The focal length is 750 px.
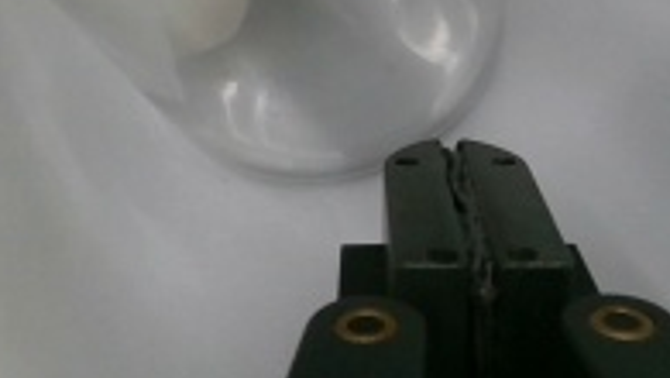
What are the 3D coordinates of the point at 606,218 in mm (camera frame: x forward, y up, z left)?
(138, -5, -51)

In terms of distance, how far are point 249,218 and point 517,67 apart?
6.3cm

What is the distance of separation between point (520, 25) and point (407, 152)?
61 mm

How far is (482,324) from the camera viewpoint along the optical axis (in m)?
0.078

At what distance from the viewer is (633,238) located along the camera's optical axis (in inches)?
5.36

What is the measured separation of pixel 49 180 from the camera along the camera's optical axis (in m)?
0.164

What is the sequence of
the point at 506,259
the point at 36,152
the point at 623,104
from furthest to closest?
the point at 36,152
the point at 623,104
the point at 506,259

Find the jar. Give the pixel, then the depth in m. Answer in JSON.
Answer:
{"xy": [314, 12], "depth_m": 0.161}

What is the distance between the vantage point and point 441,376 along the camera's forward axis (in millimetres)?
78

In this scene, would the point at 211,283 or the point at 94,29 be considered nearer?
the point at 211,283

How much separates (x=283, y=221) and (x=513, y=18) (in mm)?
64

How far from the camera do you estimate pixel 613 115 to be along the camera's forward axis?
0.145 m

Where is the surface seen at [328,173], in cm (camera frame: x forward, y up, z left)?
(15.2, 0.3, 0.1)

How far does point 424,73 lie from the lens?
0.502ft

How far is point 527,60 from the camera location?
0.498ft

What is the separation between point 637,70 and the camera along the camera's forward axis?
0.147 metres

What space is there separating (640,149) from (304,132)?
6.7cm

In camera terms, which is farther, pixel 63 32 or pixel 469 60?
pixel 63 32
